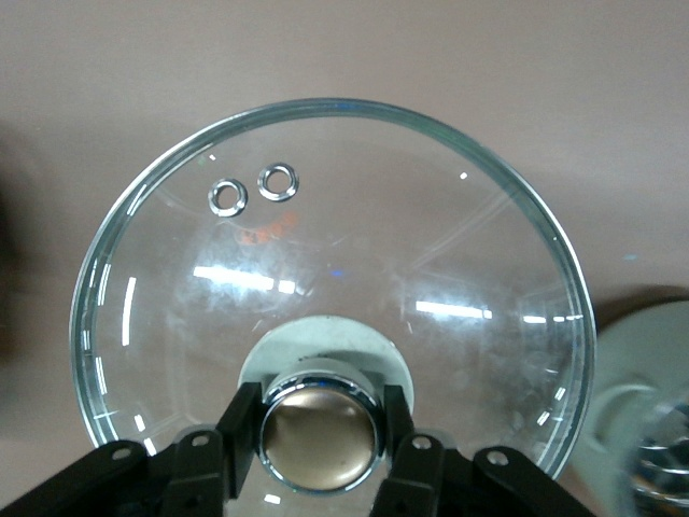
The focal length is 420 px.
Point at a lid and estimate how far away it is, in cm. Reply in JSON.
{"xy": [230, 264], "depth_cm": 21.8}
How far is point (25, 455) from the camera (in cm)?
55.3
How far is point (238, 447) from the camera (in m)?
0.13
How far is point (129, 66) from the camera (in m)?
0.42
